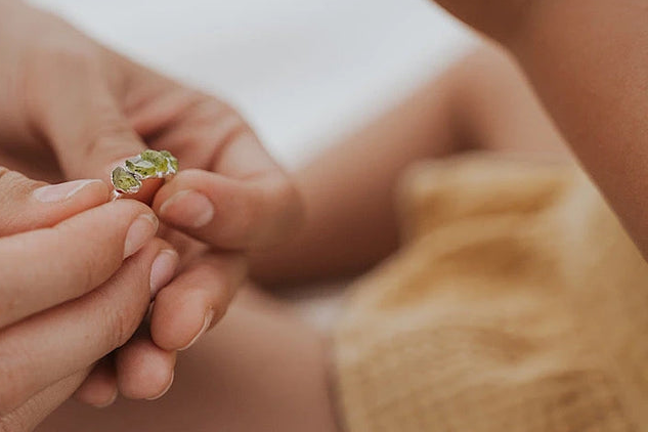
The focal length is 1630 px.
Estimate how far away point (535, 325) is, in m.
0.389
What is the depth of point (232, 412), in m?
0.368
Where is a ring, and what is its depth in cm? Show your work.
Location: (142, 171)
Edges: (111, 184), (175, 157)
Span in the image = √((175 − 111)² + (184 − 157)²) = 69 px
Real span ≈ 1.4 cm
Depth = focal length × real span / span in the image = 1630 × 1.4 / 69 = 33.1 cm
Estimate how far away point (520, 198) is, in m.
0.436
